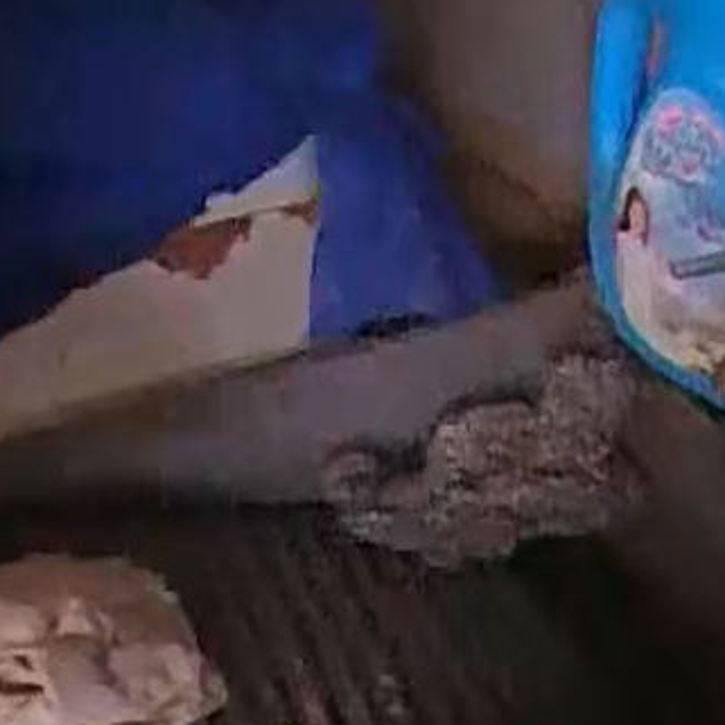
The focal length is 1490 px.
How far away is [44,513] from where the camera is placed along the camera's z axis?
78.6cm

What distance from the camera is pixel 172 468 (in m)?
0.793

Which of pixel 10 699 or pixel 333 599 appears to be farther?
pixel 333 599

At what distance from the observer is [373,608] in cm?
79.7

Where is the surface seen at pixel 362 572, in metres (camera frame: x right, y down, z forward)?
(0.000, 0.113, 0.797)

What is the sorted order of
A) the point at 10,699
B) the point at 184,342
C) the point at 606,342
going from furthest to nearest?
the point at 184,342
the point at 606,342
the point at 10,699

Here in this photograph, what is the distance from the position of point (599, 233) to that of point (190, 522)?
261 mm

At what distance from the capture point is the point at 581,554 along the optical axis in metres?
0.813

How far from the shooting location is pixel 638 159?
68.4cm

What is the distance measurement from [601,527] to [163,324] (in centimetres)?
26.9

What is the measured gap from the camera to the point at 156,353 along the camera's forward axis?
86.9cm

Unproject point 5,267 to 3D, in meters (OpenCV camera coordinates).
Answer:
(-0.168, -0.045, 0.706)

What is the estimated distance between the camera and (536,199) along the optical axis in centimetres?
114.1

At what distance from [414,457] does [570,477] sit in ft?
0.277

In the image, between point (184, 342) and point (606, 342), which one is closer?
point (606, 342)

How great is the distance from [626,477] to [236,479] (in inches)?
8.22

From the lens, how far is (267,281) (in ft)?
2.664

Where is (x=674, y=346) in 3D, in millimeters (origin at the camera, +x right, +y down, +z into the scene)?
(153, -8, 723)

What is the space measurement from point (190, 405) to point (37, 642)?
0.579 feet

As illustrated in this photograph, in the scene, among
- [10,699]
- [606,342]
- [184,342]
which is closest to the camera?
[10,699]

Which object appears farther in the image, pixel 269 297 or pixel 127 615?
pixel 269 297

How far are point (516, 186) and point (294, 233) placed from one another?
371mm

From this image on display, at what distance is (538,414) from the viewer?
79.0 centimetres
